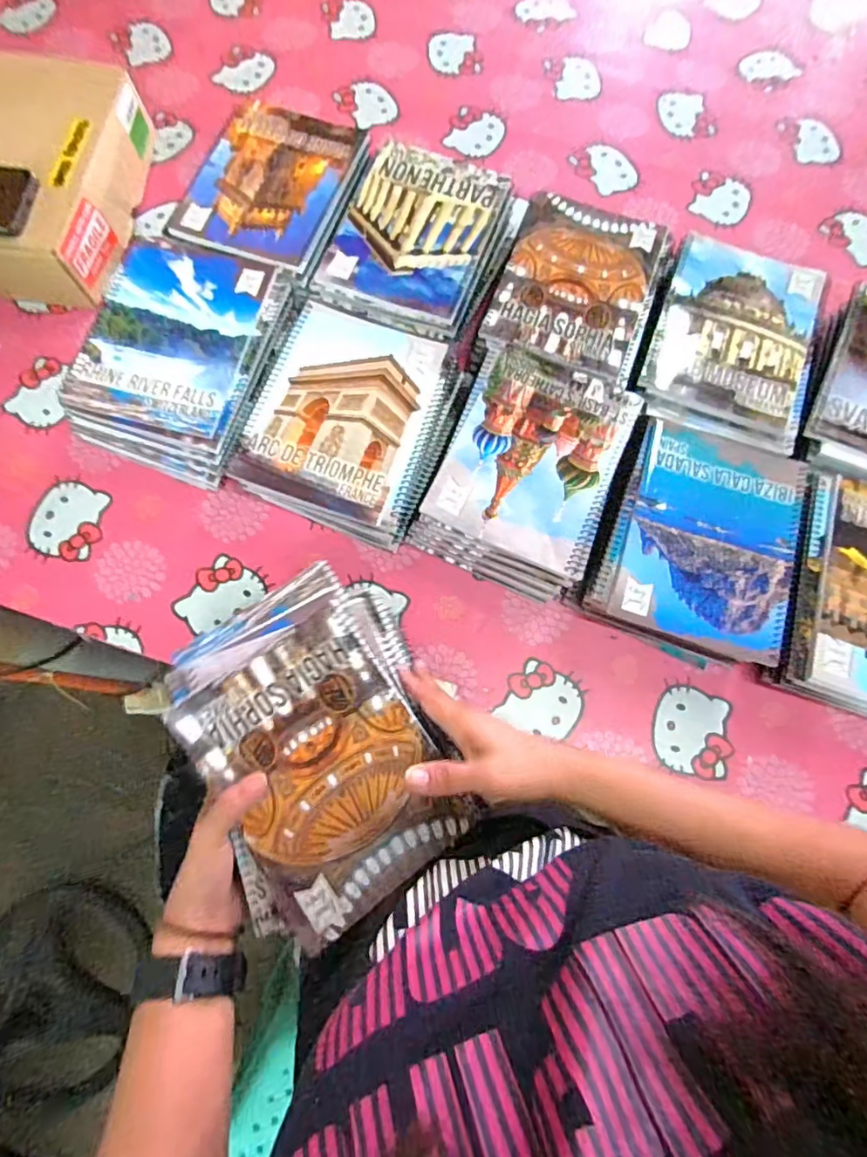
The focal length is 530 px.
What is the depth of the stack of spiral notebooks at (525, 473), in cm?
52.2
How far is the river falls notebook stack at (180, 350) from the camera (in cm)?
53.7
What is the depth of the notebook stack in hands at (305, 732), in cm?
41.5
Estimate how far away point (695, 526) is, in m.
0.473
